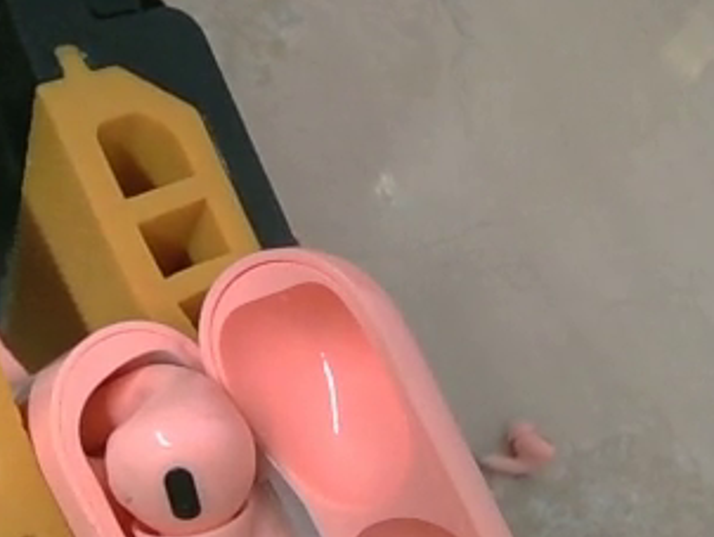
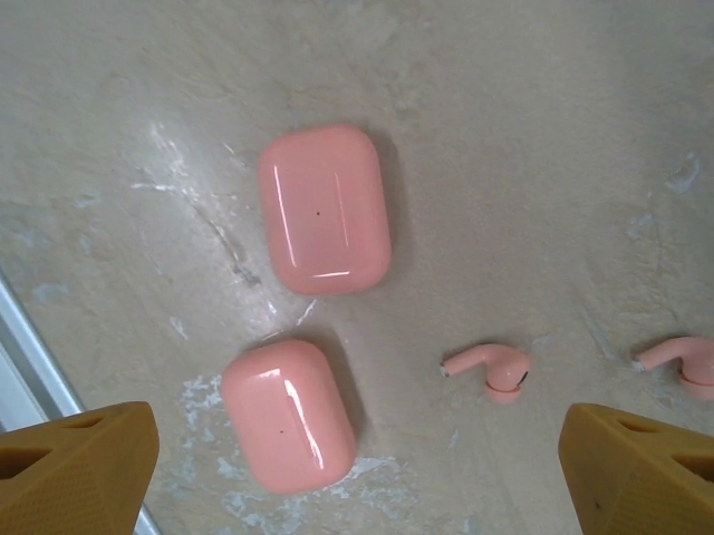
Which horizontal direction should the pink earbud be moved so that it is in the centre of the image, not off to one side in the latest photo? Left.
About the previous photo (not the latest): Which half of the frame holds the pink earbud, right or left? Left.
